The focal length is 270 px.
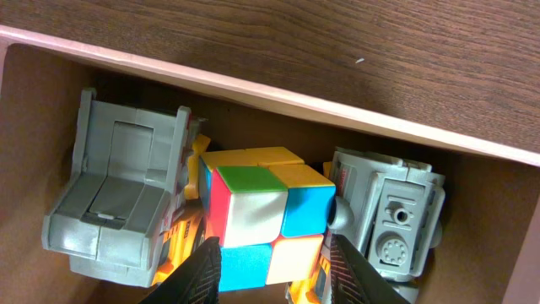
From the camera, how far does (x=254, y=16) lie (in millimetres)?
180

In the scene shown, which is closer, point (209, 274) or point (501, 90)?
point (209, 274)

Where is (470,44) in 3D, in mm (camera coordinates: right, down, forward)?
(134, -70, 179)

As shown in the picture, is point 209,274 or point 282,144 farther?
point 282,144

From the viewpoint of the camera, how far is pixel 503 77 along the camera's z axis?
18.1 cm

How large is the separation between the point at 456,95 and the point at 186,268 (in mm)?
198

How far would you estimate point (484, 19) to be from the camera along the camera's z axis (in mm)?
177

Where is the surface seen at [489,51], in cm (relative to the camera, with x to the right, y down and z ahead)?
(14.7, -6.5, 17.9)

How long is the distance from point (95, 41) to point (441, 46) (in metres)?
0.232

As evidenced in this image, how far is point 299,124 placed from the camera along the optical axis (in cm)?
18.5

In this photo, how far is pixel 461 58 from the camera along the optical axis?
7.09 inches

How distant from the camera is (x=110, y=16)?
7.15 inches

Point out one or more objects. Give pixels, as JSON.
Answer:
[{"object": "multicoloured cube", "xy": [262, 214]}]

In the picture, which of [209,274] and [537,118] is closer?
[209,274]

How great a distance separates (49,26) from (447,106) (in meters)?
0.274

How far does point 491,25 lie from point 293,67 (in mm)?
132

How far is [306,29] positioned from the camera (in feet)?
0.590

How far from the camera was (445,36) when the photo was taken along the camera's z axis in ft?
0.587
